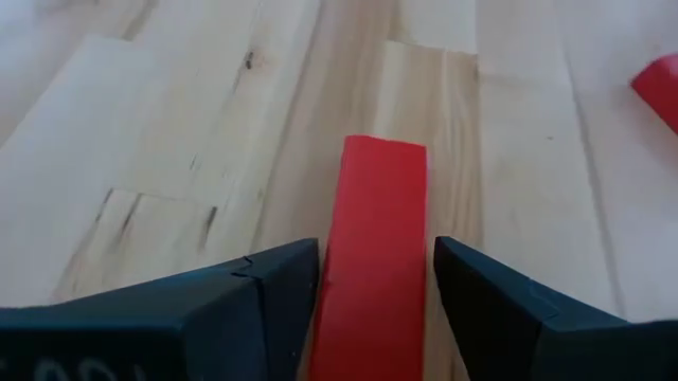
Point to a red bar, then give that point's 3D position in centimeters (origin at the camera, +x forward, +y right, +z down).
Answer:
[377, 212], at (10.6, 1.1, 0.6)

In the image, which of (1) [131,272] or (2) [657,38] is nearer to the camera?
(1) [131,272]

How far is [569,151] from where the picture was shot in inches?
5.50

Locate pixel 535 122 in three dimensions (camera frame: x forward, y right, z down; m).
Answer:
(0.146, 0.083, -0.031)

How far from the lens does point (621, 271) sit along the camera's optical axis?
0.386ft

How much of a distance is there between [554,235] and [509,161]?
3.2cm

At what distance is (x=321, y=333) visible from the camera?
8.9cm

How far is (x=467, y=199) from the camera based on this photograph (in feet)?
0.41

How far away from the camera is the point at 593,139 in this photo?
144 millimetres

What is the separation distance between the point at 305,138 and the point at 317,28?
0.213 feet

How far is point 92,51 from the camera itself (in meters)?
0.15

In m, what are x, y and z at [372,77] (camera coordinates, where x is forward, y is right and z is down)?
(0.151, 0.013, -0.051)

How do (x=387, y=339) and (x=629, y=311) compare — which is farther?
(x=629, y=311)

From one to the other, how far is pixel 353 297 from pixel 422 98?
0.09 m

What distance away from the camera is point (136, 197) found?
11.8 centimetres

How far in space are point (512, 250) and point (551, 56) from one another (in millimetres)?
107

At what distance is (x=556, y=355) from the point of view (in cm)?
5.3

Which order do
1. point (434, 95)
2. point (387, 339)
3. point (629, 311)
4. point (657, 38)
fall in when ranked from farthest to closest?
point (657, 38)
point (434, 95)
point (629, 311)
point (387, 339)
